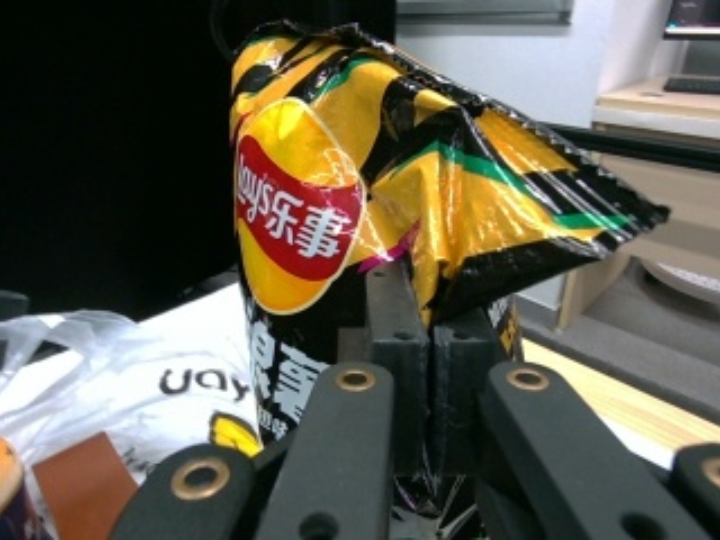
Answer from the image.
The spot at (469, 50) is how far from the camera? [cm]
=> about 144.9 centimeters
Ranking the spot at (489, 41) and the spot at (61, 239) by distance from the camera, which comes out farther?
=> the spot at (489, 41)
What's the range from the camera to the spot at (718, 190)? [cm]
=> about 116.3 centimeters
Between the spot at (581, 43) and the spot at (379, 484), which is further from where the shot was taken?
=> the spot at (581, 43)
